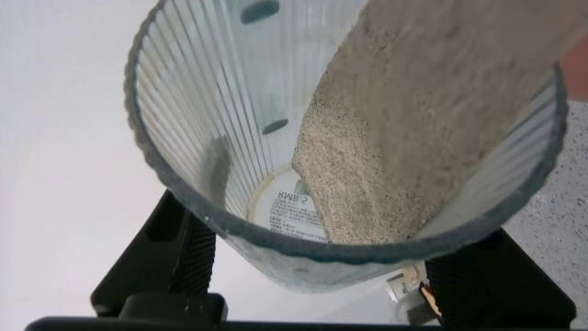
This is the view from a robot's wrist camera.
Q: Tell me how far it is between pixel (18,168) and pixel (94,62).
(A) 0.361 m
(B) 0.193 m
A: (B)
Q: Tell me how far it is between pixel (145,243) and pixel (539,248).
(A) 1.520 m
(B) 3.070 m
(C) 0.753 m
(D) 0.373 m
A: (D)
Q: Tell me how far it is between pixel (28,253) and pixel (93,69).
(A) 0.165 m
(B) 0.329 m
(C) 0.657 m
(D) 0.082 m
A: (B)
